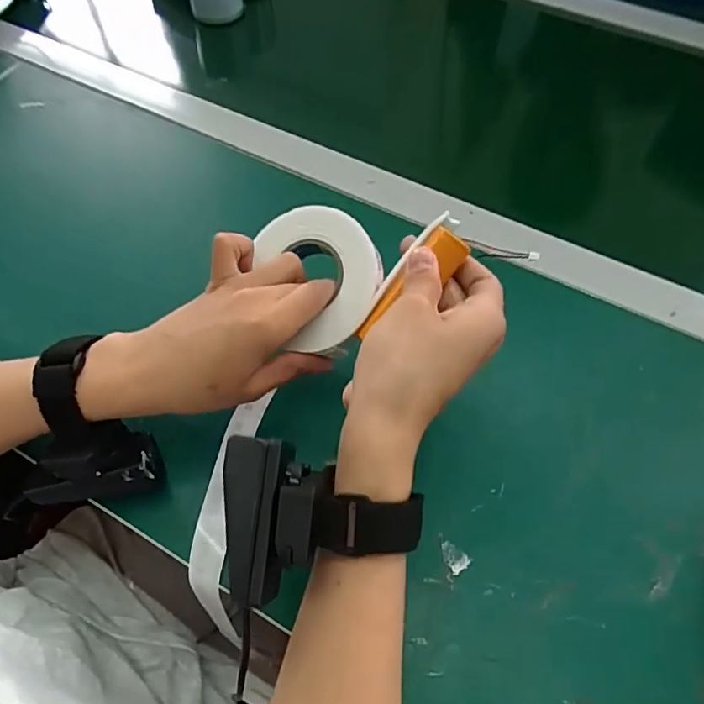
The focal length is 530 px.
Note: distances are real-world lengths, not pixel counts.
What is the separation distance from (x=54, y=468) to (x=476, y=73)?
0.843m

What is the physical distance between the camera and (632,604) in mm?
283

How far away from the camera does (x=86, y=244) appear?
0.512 m

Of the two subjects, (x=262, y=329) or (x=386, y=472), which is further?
(x=262, y=329)

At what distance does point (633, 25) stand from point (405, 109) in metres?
0.497

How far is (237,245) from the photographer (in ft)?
0.983

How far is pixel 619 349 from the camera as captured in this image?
1.224 feet

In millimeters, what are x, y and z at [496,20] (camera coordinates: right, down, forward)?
(168, -392, 710)

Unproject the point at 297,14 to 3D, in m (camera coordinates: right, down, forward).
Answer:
(-0.088, -0.500, 0.868)

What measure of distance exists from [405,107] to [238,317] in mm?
873

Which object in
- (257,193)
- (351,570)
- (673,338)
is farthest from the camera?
(257,193)

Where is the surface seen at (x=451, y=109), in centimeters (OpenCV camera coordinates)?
(16.7, -41.4, 100.5)

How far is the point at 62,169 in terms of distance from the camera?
0.503m

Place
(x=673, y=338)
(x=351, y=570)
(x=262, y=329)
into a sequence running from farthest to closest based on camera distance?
1. (x=673, y=338)
2. (x=262, y=329)
3. (x=351, y=570)

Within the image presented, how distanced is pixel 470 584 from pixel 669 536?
11.9 centimetres

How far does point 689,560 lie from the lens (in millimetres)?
298

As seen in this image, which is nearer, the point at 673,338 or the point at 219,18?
the point at 673,338

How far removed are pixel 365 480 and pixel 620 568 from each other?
0.173 metres

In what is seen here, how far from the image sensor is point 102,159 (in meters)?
0.507

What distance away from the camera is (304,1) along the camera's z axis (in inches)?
32.44

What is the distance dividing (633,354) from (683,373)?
33 millimetres

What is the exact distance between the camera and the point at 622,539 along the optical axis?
30.4cm
